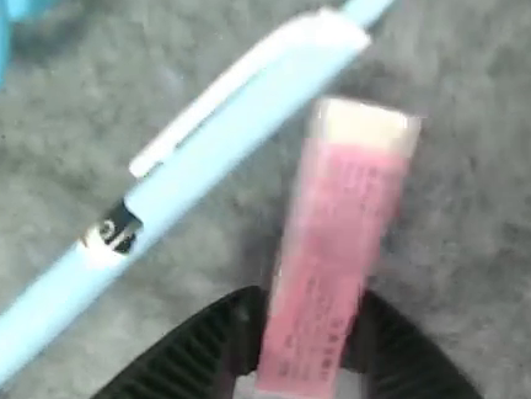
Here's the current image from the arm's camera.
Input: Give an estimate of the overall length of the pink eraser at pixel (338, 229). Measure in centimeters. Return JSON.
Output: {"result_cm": 6.0}
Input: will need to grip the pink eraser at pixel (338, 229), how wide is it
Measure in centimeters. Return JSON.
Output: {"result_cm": 1.8}
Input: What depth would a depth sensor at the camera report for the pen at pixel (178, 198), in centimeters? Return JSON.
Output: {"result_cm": 10.6}
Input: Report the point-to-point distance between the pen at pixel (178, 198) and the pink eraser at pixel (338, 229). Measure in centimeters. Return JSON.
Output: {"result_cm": 3.1}
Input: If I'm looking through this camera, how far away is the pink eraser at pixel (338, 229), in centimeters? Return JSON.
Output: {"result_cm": 10.2}
